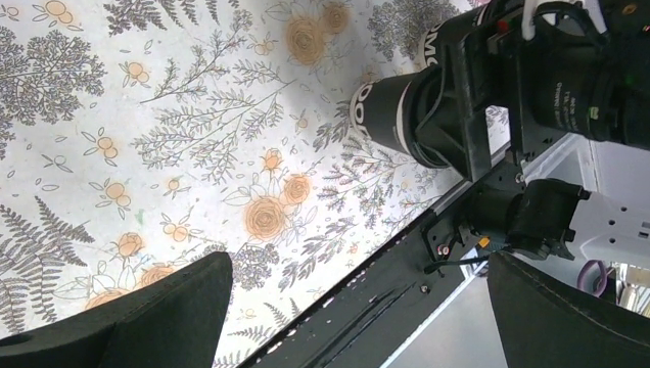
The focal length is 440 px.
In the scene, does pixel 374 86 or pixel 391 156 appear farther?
pixel 391 156

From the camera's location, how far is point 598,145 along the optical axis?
2.404 ft

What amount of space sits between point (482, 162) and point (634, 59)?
12.7 centimetres

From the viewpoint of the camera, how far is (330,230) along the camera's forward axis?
18.21 inches

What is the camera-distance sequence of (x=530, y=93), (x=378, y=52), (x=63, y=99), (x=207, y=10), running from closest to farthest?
(x=530, y=93), (x=63, y=99), (x=207, y=10), (x=378, y=52)

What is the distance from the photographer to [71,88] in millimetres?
335

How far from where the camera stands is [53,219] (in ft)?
1.104

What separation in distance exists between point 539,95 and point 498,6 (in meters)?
0.185

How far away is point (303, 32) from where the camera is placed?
1.393 feet

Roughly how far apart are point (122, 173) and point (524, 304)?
327 mm

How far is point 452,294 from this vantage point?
56.8cm

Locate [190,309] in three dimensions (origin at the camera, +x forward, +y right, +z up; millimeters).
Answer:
(115, -34, -32)

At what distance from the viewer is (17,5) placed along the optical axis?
1.039 ft

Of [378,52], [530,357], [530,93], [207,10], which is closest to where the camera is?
[530,357]

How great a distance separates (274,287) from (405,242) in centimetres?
16.9

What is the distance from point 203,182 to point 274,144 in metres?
0.074

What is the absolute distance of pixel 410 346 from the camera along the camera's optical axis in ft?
1.758

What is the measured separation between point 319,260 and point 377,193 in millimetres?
99

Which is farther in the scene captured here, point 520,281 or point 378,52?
point 378,52

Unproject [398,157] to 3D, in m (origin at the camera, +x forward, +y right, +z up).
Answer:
(0.501, 0.084, 0.030)

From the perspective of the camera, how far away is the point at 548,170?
65.8 centimetres

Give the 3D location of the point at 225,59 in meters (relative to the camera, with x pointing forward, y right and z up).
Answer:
(0.390, -0.084, 0.106)
